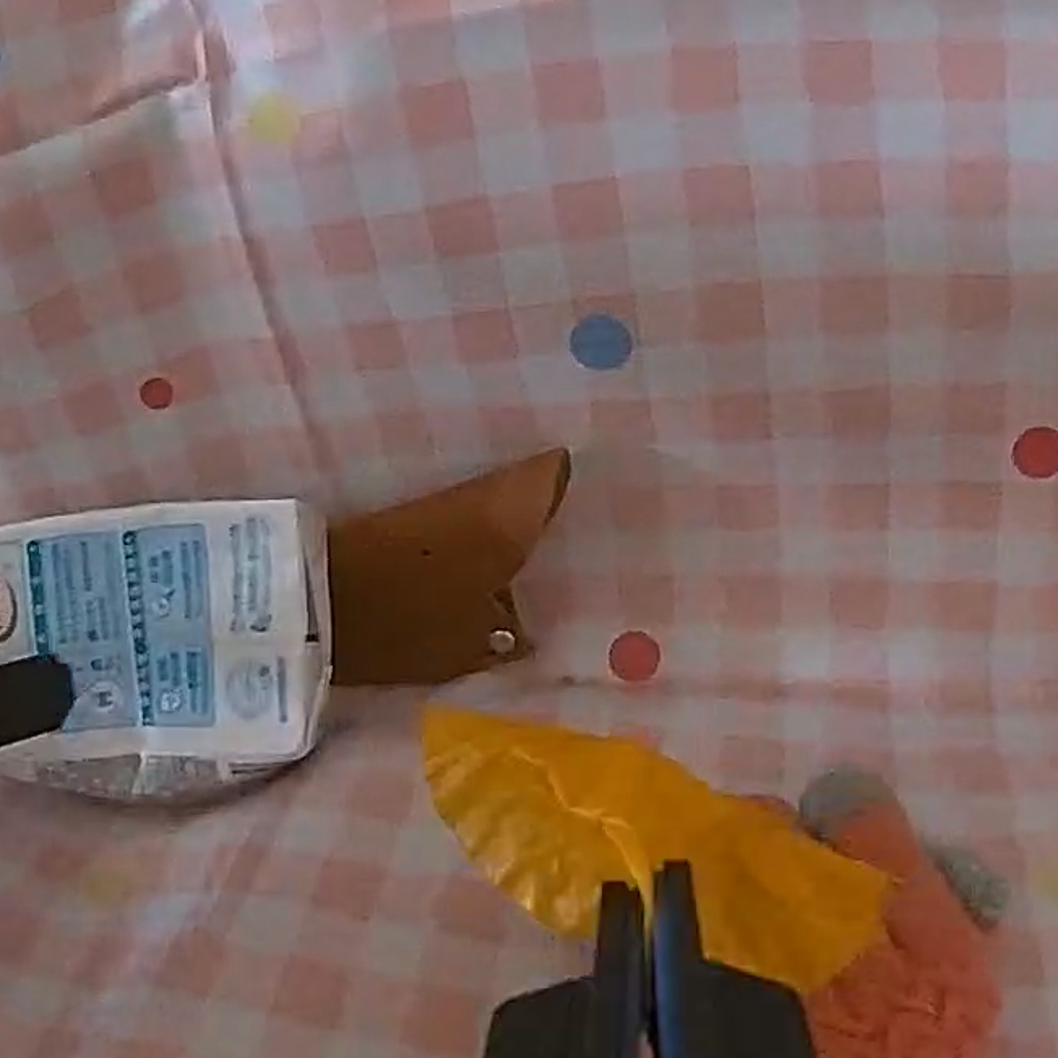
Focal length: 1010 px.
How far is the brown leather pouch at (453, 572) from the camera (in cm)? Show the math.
True size ≈ 5.3 cm
Opposite edges: (428, 493), (485, 669)
Size in the image = √((485 − 428)² + (669 − 493)²) = 185 px
Depth = focal length × true size / size in the image = 1010 × 5.3 / 185 = 28.9 cm
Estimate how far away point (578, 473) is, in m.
0.27
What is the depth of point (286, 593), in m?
0.24
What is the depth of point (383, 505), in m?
0.28
